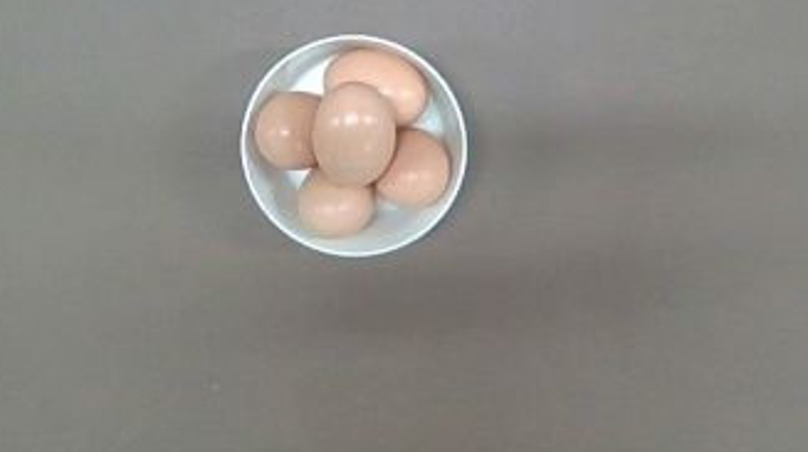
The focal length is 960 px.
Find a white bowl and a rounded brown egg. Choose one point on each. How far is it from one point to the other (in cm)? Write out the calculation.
White bowl: at (396, 226), depth ~ 52.5 cm
Rounded brown egg: at (285, 119), depth ~ 50.5 cm
Offset across the image ~ 8.1 cm
Depth offset = 52.5 - 50.5 = 2.0 cm
Total distance = sqrt(offset across the image**2 + depth offset**2) = sqrt(8.1**2 + 2.0**2) = 8.3 cm
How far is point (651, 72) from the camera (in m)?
0.550
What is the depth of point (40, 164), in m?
0.554
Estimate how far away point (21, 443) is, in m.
0.586
